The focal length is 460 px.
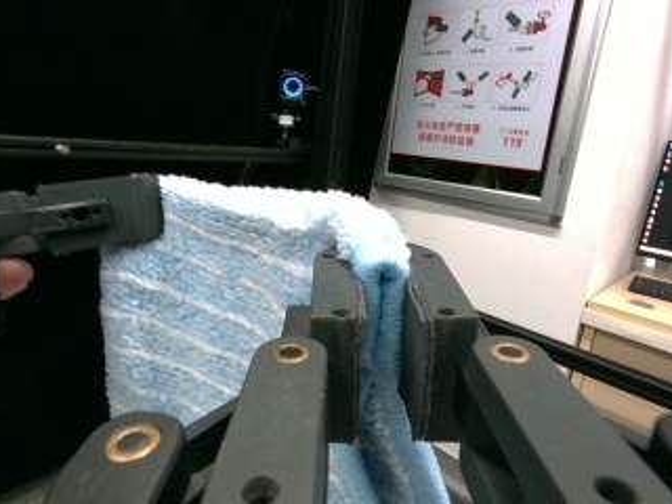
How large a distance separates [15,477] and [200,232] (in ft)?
4.84

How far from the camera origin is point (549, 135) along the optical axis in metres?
1.18

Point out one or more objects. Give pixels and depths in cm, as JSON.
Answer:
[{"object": "towel", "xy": [208, 305], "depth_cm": 17.3}]

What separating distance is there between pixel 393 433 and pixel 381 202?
4.988 ft

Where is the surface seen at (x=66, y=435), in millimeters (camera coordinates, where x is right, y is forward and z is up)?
(-768, 1288, -523)

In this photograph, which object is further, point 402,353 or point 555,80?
point 555,80

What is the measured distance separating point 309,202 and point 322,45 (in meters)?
1.36

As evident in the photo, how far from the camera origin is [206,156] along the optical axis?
3.798 feet

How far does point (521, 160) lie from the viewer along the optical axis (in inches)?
48.74

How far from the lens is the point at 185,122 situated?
45.59 inches

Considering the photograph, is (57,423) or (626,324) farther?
(57,423)

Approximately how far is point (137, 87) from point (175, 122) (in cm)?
12.1

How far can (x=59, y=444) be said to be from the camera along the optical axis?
4.209ft

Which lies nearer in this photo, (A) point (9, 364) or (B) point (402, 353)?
(B) point (402, 353)

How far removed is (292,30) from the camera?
4.263ft

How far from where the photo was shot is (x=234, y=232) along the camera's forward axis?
0.539 ft

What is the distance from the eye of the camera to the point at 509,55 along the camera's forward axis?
1.21 meters

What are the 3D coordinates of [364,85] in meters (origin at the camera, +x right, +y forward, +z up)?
(0.086, 1.380, 0.505)
